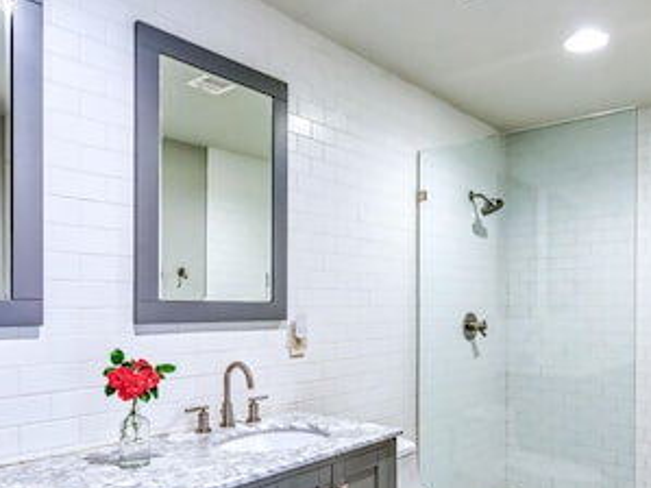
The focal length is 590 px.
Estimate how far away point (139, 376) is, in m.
1.58
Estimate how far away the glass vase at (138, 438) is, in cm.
165.6
